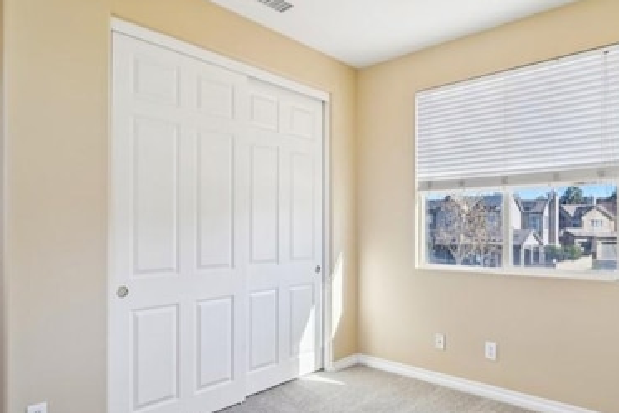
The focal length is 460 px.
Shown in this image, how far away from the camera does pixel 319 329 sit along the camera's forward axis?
156 inches

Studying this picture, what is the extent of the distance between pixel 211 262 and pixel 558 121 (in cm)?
253

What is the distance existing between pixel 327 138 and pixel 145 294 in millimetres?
2026

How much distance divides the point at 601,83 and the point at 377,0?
60.2 inches

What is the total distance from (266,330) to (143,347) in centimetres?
101

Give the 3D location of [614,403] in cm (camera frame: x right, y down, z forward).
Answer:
(189, 122, 267)

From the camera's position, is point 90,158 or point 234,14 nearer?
point 90,158

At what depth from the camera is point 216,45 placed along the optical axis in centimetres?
314

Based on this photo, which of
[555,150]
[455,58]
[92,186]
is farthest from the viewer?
[455,58]

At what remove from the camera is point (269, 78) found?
3.53 metres

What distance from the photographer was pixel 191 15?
301 centimetres

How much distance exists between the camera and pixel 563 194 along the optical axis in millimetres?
2972

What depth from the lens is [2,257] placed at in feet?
7.41

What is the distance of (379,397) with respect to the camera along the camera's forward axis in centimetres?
331

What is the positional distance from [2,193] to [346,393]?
2.55m

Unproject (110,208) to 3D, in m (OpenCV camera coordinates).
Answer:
(-1.10, 0.01, 2.61)

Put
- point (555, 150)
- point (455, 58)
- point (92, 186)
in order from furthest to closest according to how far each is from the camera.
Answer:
point (455, 58), point (555, 150), point (92, 186)

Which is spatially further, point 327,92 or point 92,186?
point 327,92

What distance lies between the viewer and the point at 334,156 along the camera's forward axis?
13.2ft

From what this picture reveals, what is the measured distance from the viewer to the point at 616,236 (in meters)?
2.73

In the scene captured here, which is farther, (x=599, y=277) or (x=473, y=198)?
(x=473, y=198)

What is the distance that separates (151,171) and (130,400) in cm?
135

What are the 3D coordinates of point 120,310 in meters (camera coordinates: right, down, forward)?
(-1.08, 0.61, 2.67)
